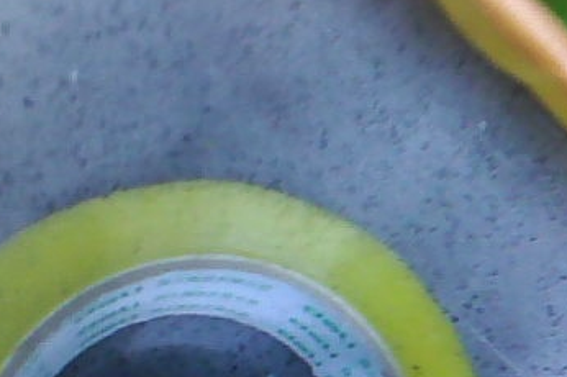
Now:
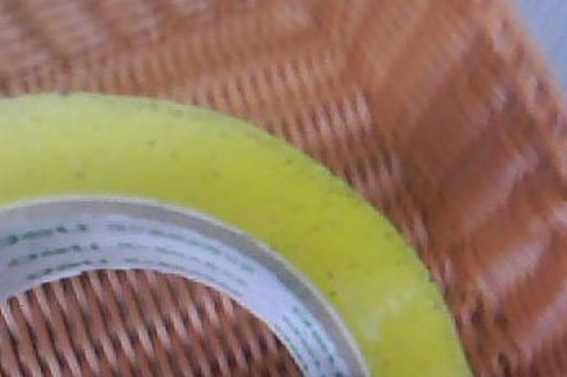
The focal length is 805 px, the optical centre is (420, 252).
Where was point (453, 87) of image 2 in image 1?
out of view
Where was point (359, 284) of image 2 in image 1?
moved
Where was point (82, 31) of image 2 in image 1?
out of view
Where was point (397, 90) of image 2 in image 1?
out of view
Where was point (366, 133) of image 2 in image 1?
out of view
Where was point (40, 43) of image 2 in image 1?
out of view
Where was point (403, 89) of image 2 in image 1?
out of view
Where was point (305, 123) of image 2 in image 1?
out of view
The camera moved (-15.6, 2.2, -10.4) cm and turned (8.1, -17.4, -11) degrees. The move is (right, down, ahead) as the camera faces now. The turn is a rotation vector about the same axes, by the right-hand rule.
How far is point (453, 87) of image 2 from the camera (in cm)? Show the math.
In image 1: out of view, so can't triangulate
Depth by eye ≈ 25.2 cm
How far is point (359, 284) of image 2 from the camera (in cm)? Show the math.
In image 1: it moved, so can't triangulate
Depth by eye ≈ 11.3 cm
